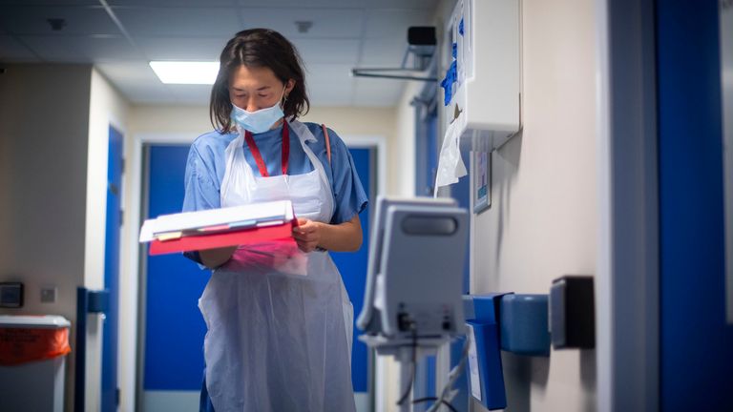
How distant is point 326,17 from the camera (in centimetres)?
386

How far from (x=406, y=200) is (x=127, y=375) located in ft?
14.9

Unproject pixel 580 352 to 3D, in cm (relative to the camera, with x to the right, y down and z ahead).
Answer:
(42, 29, 157)

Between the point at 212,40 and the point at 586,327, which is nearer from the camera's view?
the point at 586,327

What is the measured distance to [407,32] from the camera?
4094mm

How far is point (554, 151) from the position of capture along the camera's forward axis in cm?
175

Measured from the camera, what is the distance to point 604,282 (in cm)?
141

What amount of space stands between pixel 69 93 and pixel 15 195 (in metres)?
0.64

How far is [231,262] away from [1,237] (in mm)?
3183

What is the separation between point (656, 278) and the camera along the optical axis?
4.63 ft

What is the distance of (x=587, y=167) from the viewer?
5.06ft

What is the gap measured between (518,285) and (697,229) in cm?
70

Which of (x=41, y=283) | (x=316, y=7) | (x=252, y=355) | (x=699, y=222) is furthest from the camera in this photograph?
(x=41, y=283)

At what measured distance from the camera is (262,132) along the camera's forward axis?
1.89 meters

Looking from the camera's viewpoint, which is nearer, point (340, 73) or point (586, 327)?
point (586, 327)

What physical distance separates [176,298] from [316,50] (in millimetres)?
2114

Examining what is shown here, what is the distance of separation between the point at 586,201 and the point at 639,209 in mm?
143

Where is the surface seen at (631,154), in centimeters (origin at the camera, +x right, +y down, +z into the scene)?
(47, -9, 142)

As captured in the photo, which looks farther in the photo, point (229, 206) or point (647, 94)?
point (229, 206)

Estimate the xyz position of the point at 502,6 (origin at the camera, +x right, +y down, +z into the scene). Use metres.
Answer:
(0.35, -0.51, 2.07)

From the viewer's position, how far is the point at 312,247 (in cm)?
171

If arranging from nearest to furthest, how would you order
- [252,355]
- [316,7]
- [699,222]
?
[699,222] → [252,355] → [316,7]

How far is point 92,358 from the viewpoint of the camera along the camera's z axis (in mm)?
4574
